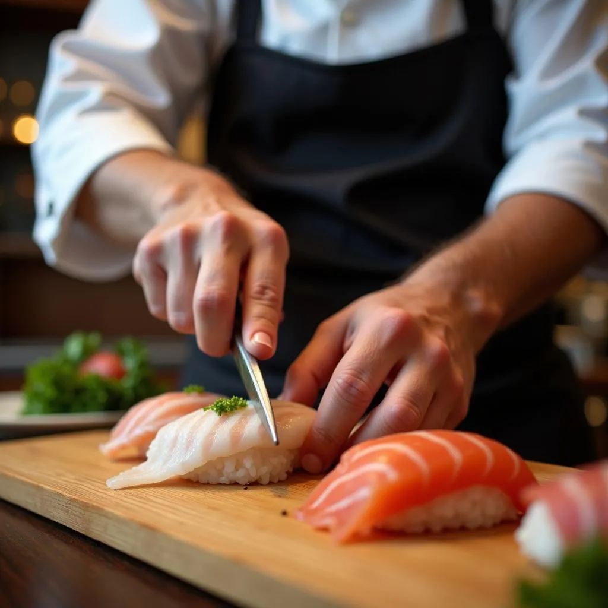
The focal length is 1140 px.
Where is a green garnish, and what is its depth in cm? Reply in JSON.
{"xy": [88, 387], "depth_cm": 72.2}
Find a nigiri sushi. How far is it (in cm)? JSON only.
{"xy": [418, 485], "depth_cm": 40.3}
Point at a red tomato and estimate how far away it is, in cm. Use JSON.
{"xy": [104, 366], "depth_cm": 79.2}
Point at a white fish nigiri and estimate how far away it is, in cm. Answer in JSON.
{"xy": [224, 447], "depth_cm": 45.8}
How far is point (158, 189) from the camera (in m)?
0.530
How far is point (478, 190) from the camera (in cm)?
60.4
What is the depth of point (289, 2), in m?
0.611
